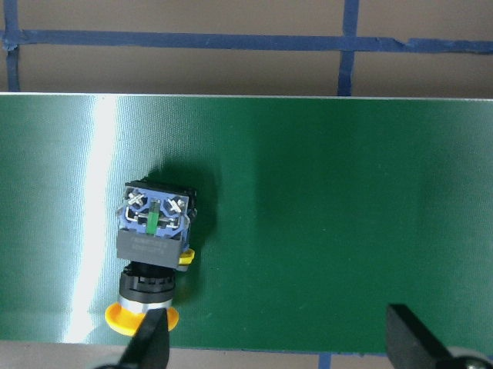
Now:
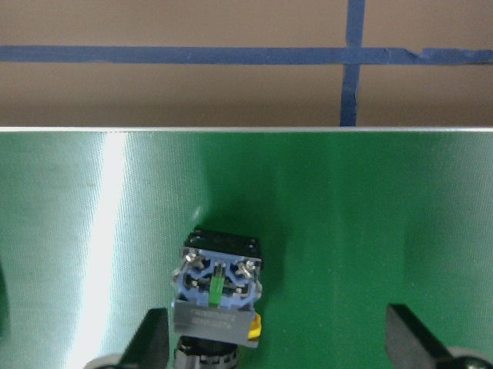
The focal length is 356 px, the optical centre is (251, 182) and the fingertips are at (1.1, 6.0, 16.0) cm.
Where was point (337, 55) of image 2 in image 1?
[335, 43]
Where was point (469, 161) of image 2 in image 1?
[457, 125]
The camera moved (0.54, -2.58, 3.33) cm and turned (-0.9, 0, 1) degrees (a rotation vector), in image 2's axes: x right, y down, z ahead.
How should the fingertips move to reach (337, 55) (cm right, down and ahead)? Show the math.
Same point in image 1: (335, 43)
Lens distortion: small
Corrected for the turn = (335, 43) rotated by (0.9, 0, -1) degrees = (333, 35)
Shift in y = 35 - 55 = -20 px
Pixels from centre = 35 - 182 = -147 px
Depth = (focal length * move down - pixels from centre * move ahead) / shift = (356 * (-2.58) - (-147) * 3.33) / (-20) = (-918.48 - (-489.51)) / (-20) = -428.97 / (-20) = 21.4 cm
Right of the camera = (x - centre x) * depth / focal length = (337 - 251) * 21.4 / 356 = 5.2 cm
Down from the camera = (y - centre y) * depth / focal length = (55 - 182) * 21.4 / 356 = -7.6 cm
From the fingertips = (right, down, depth) - fingertips = (5.2, -7.6, 21.4) - (1.1, 6.0, 16.0) = (4.1, -13.6, 5.4) cm
If I closed now, would that point be between the fingertips? no
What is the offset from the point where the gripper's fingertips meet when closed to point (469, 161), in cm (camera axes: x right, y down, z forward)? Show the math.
Same point in image 1: (457, 125)
Lens distortion: small
Corrected for the turn = (457, 125) rotated by (0.9, 0, -1) degrees = (456, 116)
Shift in y = 116 - 161 = -45 px
Pixels from centre = 116 - 182 = -66 px
Depth = (focal length * move down - pixels from centre * move ahead) / shift = (356 * (-2.58) - (-66) * 3.33) / (-45) = (-918.48 - (-219.78)) / (-45) = -698.7 / (-45) = 15.5 cm
Right of the camera = (x - centre x) * depth / focal length = (469 - 251) * 15.5 / 356 = 9.5 cm
Down from the camera = (y - centre y) * depth / focal length = (161 - 182) * 15.5 / 356 = -0.9 cm
From the fingertips = (right, down, depth) - fingertips = (9.5, -0.9, 15.5) - (1.1, 6.0, 16.0) = (8.4, -6.9, -0.5) cm
If I closed now, would that point be between the fingertips? no
